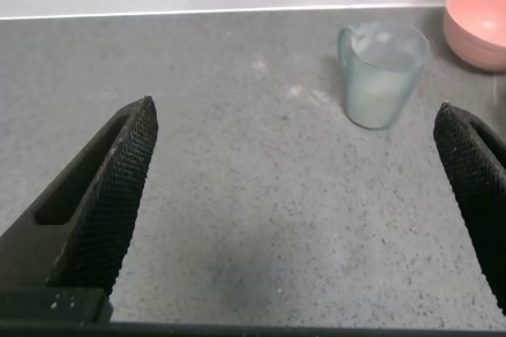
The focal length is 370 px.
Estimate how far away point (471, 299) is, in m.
0.34
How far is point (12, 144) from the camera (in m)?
0.48
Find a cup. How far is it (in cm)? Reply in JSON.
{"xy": [379, 74], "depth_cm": 38.8}
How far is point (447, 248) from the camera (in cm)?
36.9
